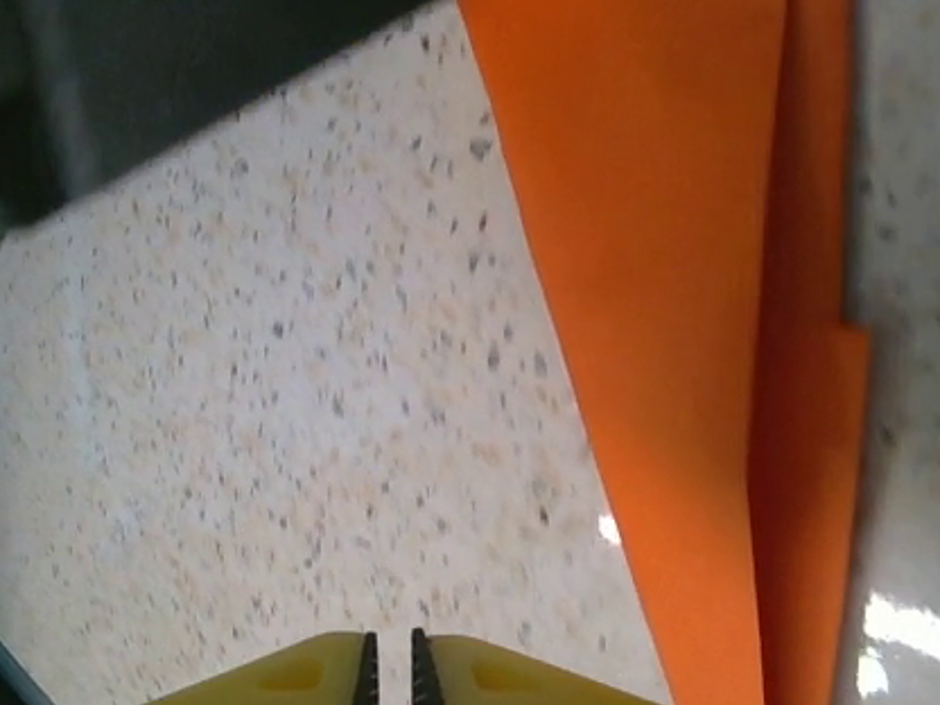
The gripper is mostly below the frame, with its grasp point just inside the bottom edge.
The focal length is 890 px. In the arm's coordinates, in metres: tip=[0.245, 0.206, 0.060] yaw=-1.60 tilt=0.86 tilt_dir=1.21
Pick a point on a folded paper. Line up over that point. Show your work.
Folded paper: pixel (674, 247)
Going straight down, the gripper lands at: (668, 533)
Gap right in the image: about -0.001 m
Gap up in the image: about 0.041 m
Image right, in the arm's axes = (cos(yaw), sin(yaw)) = (cos(-1.60), sin(-1.60)) = (-0.029, -1.000)
Image up, in the arm's axes = (-sin(yaw), cos(yaw)) = (1.000, -0.029)
Move = gap right * image right + gap up * image up = -0.001 * (-0.029, -1.000) + 0.041 * (1.000, -0.029) = (0.041, 0.000) m
Goal = tip + move = (0.245, 0.206) + (0.041, 0.000) = (0.286, 0.206) m
Distance to move = sqrt(0.041^2 + 0.000^2) = 0.041 m
Already lined up (within 0.02 m)? 0.041 >= 0.02, so no
